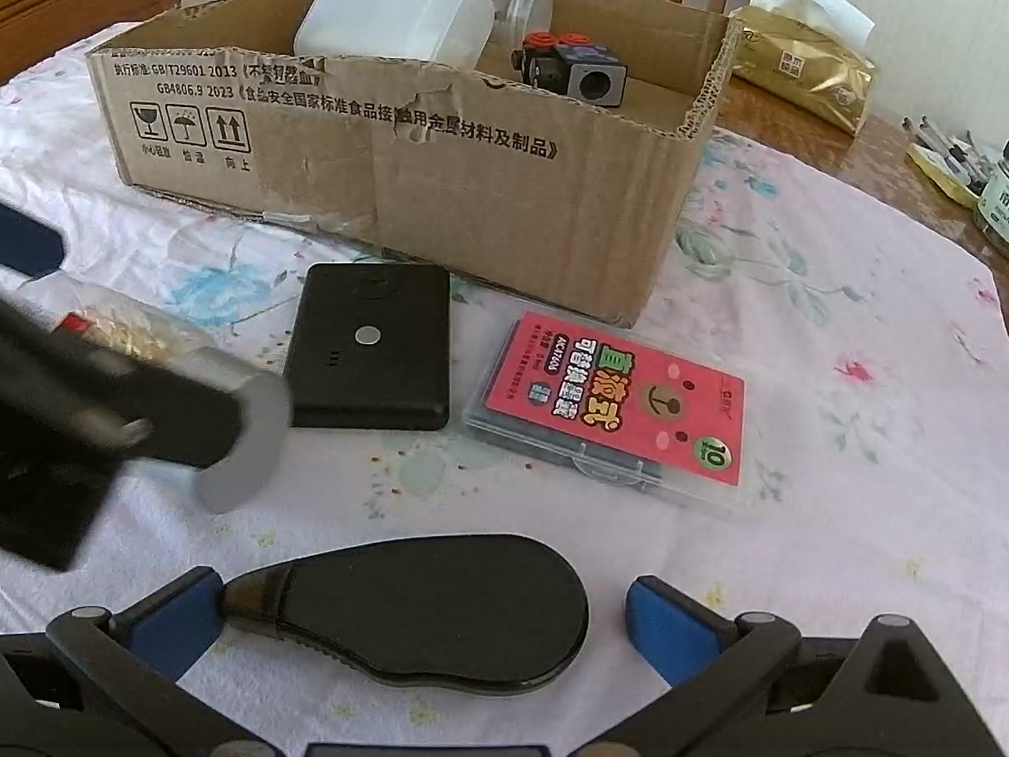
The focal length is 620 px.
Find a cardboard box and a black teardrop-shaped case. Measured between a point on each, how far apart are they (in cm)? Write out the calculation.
Cardboard box: at (491, 177), depth ≈ 17.6 cm
Black teardrop-shaped case: at (464, 612), depth ≈ 13.2 cm
Gap in the image plane ≈ 11.7 cm
Depth gap = 17.6 - 13.2 = 4.4 cm
Straight-line distance = sqrt(gap in the image plane^2 + depth gap^2) = sqrt(11.7^2 + 4.4^2) = 12.5 cm
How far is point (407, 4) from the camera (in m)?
0.239
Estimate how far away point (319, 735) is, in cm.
12.8
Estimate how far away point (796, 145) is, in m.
0.328
